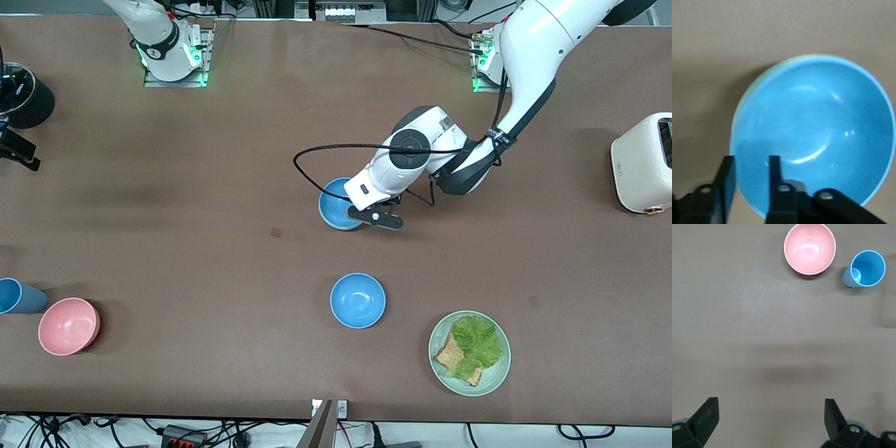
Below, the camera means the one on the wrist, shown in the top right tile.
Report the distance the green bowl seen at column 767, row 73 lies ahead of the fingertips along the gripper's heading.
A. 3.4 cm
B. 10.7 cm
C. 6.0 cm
A
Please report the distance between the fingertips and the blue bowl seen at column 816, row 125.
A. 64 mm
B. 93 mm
B
